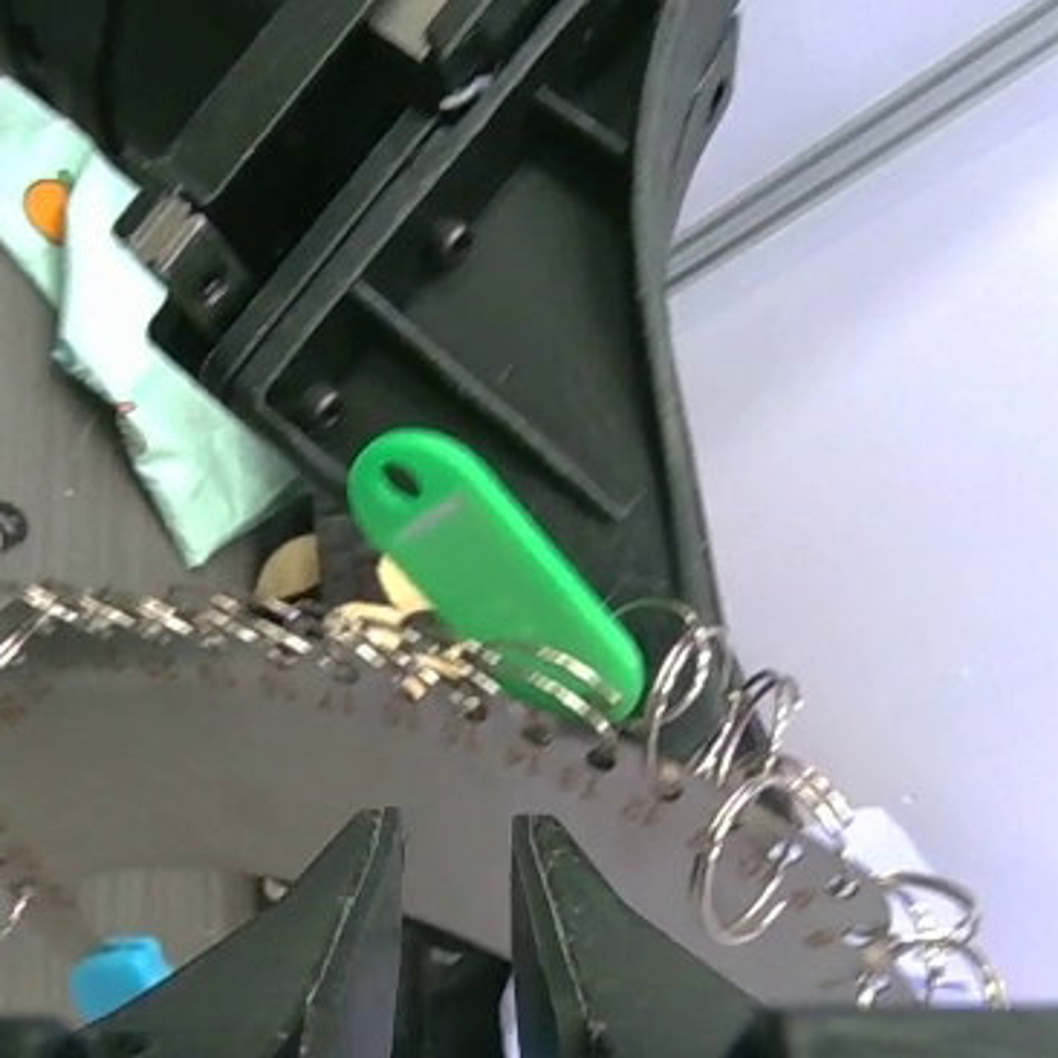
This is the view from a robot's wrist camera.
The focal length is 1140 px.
the green-tagged key aperture needed: 0.018 metres
depth to the green-tagged key: 0.149 metres
the green-tagged key actual length: 0.049 metres
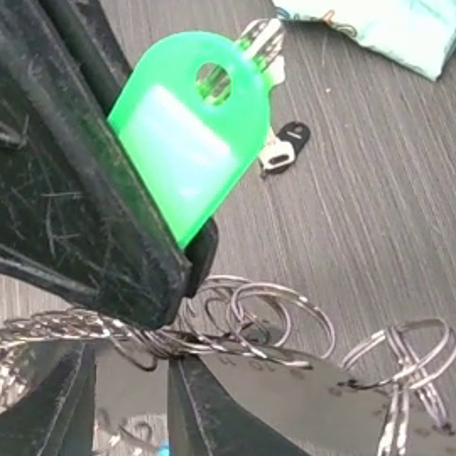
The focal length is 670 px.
the green key tag aperture needed: 0.022 metres
depth to the green key tag: 0.097 metres
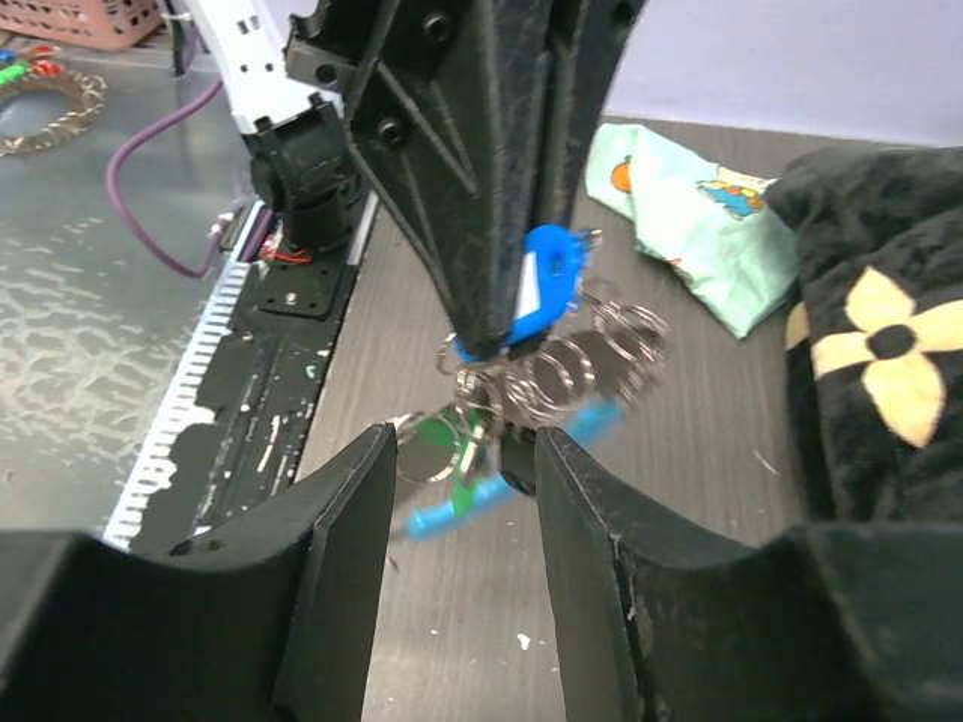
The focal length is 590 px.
depth to the blue key tag at x=552, y=262: 0.124 metres
